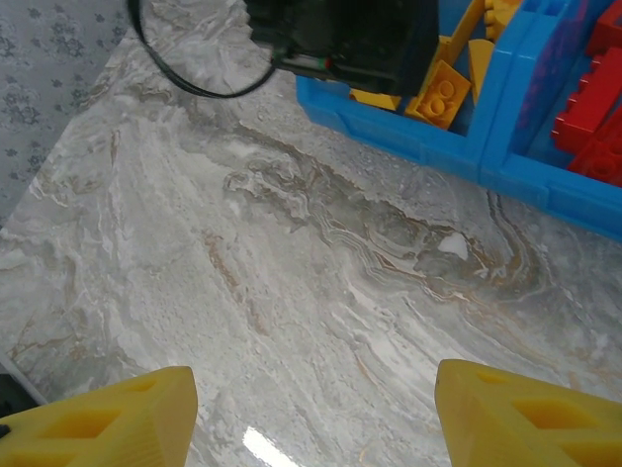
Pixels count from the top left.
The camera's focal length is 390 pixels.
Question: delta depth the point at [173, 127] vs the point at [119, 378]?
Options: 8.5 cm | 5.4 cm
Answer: 8.5 cm

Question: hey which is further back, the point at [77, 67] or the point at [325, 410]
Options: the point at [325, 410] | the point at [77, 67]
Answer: the point at [77, 67]

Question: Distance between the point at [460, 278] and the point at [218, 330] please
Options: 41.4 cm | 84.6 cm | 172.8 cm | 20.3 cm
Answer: 20.3 cm

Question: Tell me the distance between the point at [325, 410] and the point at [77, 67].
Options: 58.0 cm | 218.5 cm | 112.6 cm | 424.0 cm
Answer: 58.0 cm

